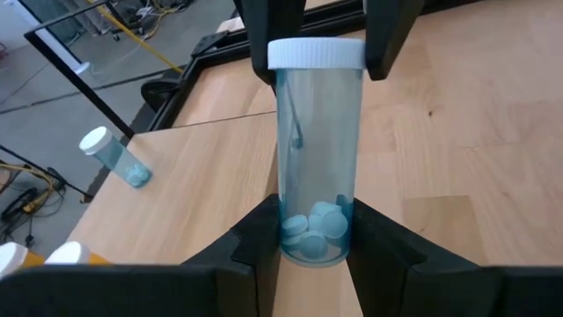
camera-to-spot at pixel [403, 222] distance - 214 mm.
dist the spot at pixel [403, 222] to the spot at pixel [444, 53] - 215 mm.
the spot at pixel [460, 81] z-depth - 282 mm.
farther one between the spot at pixel [49, 124] and the spot at pixel [444, 53] - The spot at pixel [49, 124].
the spot at pixel [403, 156] distance to camera - 250 mm.
the spot at pixel [144, 24] depth (from camera) - 3672 mm.
depth of the spot at pixel [544, 248] - 174 mm.
